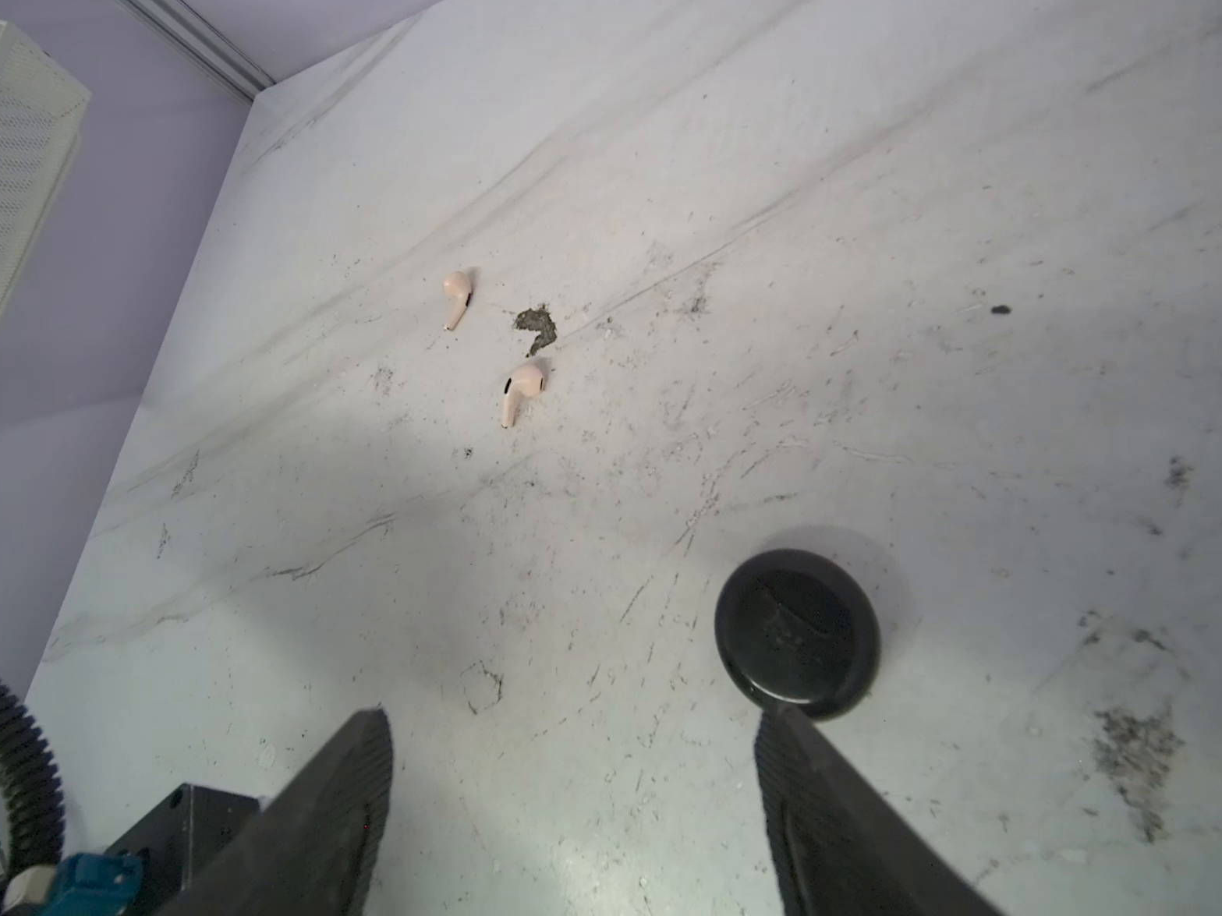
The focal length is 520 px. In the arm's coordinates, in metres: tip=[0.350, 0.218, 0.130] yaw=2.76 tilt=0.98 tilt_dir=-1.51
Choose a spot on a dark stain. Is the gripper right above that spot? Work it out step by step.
Dark stain: at (1135, 751)
Spot straight below the gripper: (740, 704)
Error right in the image ≈ 0.097 m
Error up in the image ≈ -0.006 m
Image right, in the arm's axes = (cos(yaw), sin(yaw)) = (cos(2.76), sin(2.76)) = (-0.928, 0.372)
Image up, in the arm's axes = (-sin(yaw), cos(yaw)) = (-0.372, -0.928)
Move = error right × image right + error up × image up = 0.097 × (-0.928, 0.372) + (-0.006) × (-0.372, -0.928) = (-0.088, 0.042) m
Target = tip + move = (0.350, 0.218) + (-0.088, 0.042) = (0.262, 0.260) m
Length of the move = √((-0.088)² + 0.042²) = 0.098 m
Lined up (within 0.02 m)? 0.098 ≥ 0.02, so no
